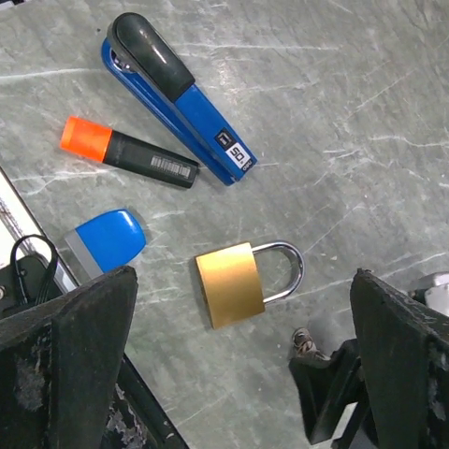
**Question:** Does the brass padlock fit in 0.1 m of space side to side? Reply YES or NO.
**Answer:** YES

